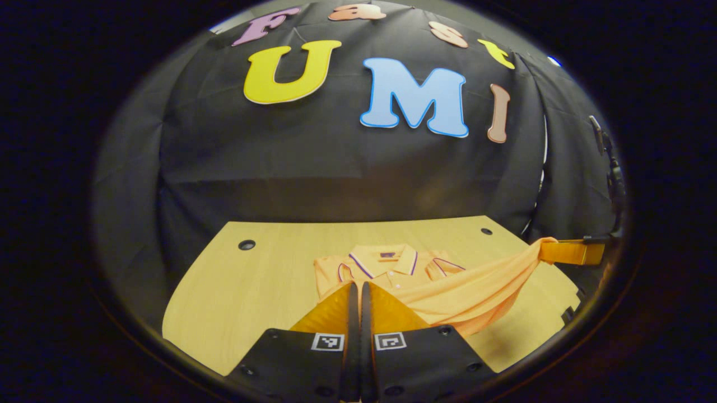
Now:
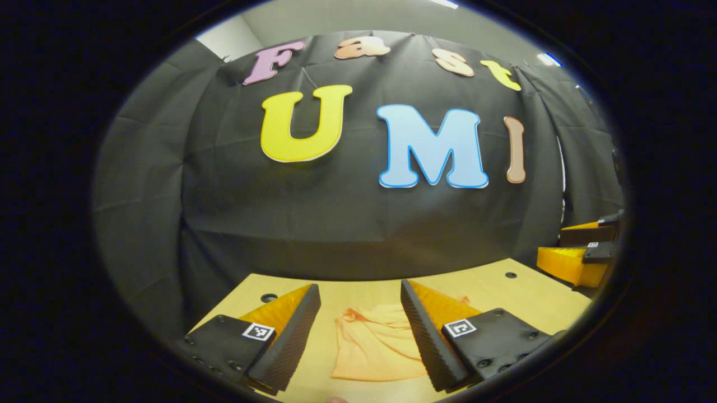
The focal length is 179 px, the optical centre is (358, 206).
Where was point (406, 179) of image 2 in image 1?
[387, 120]
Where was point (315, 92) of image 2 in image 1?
[303, 45]
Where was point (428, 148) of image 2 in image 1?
[411, 96]
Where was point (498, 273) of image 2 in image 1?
[474, 228]
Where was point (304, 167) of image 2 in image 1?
[286, 109]
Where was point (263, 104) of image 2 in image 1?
[250, 58]
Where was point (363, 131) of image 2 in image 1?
[348, 78]
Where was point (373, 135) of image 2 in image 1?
[358, 81]
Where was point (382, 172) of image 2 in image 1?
[363, 112]
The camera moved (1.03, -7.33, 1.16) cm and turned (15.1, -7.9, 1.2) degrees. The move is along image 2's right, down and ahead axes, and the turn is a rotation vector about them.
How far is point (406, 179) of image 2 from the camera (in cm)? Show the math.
Same point in image 1: (387, 120)
Lens distortion: too large to triangulate
Estimated depth ≈ 56.2 cm
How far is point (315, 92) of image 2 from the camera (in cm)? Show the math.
Same point in image 1: (303, 45)
Lens distortion: too large to triangulate
Estimated depth ≈ 56.4 cm
